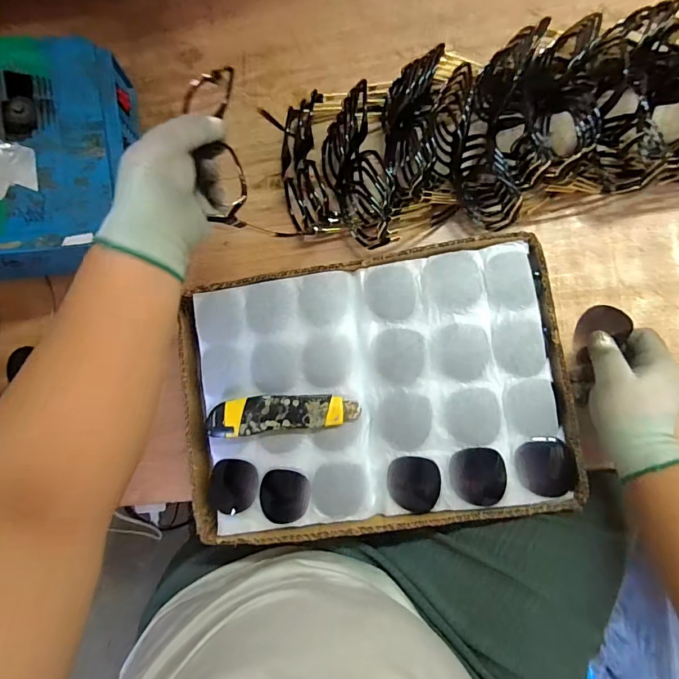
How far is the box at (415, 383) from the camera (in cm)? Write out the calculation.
Opposite edges: (185, 422), (566, 368)
Actual span across the view ≈ 41.9 cm
Span in pixels = sqrt((566 - 185)^2 + (422 - 368)^2) = 385 px
Focal length ≈ 430 px
Distance = focal length * actual span / span in pixels = 430 * 41.9 / 385 = 46.8 cm
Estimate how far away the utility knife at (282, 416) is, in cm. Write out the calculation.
Opposite edges: (205, 422), (360, 407)
Actual span across the view ≈ 16.4 cm
Span in pixels = sqrt((360 - 205)^2 + (422 - 407)^2) = 156 px
Distance = focal length * actual span / span in pixels = 430 * 16.4 / 156 = 45.2 cm
